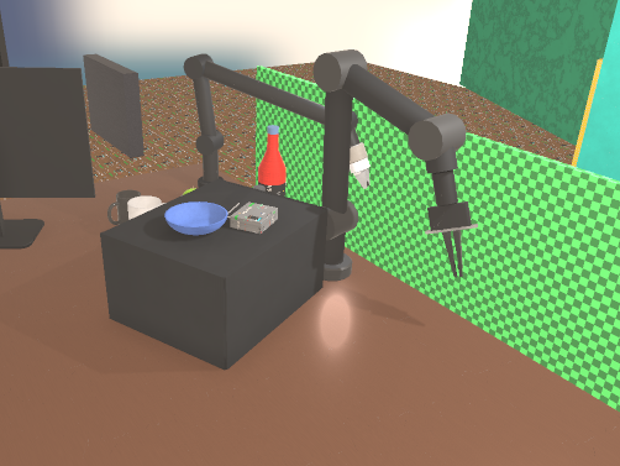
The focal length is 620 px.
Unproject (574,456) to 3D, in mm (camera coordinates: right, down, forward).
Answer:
(436, 368, 1032)

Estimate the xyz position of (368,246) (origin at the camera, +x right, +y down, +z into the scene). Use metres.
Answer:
(0.186, 0.043, 1.963)

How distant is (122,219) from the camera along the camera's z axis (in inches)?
66.64

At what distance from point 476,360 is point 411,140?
461 millimetres

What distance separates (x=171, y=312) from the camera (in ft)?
3.941

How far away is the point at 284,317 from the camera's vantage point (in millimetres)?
1342

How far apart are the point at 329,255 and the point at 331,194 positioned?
6.19 inches

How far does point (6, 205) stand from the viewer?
1819mm

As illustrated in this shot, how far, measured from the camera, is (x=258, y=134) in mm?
2336

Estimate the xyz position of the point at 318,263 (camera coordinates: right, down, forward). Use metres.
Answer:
(0.018, 0.071, 1.422)

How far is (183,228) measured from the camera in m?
1.200

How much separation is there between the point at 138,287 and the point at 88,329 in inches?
6.37

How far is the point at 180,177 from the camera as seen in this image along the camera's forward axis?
2098 mm

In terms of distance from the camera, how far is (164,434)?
3.349ft

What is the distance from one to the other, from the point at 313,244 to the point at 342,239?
0.141 meters

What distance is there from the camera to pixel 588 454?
103.9 centimetres

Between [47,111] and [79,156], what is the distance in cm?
13.3
